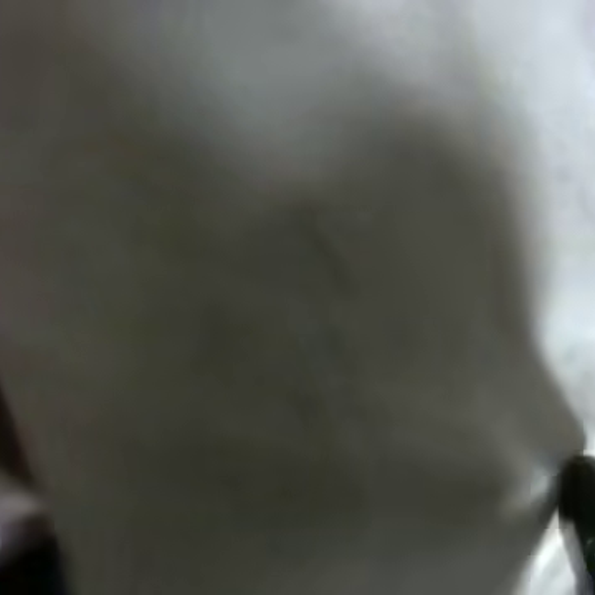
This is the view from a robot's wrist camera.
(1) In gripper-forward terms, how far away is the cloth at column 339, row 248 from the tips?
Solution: Roughly 3.5 cm.
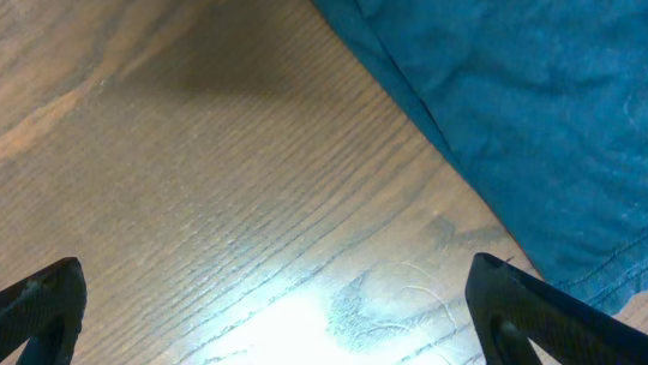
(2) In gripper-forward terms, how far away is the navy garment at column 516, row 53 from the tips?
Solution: Roughly 16.0 cm.
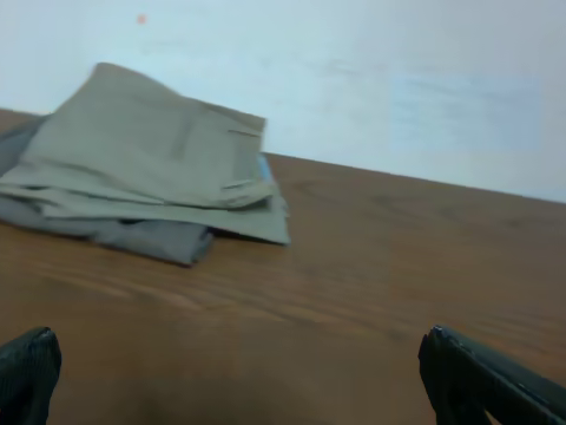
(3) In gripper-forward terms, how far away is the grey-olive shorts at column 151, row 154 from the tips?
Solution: Roughly 37.8 cm.
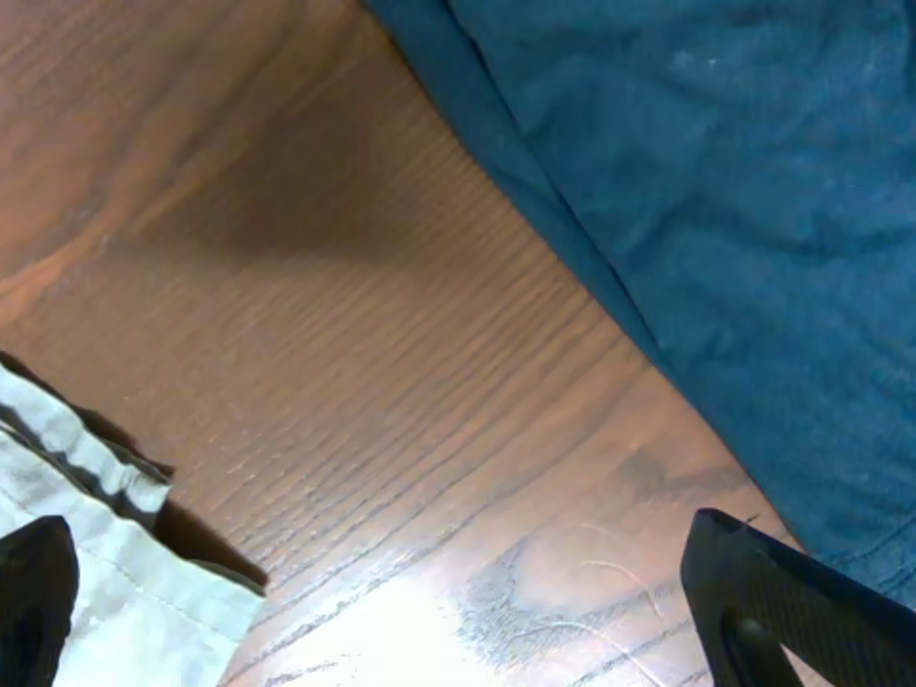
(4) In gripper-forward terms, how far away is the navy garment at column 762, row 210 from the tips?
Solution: Roughly 15.7 cm.
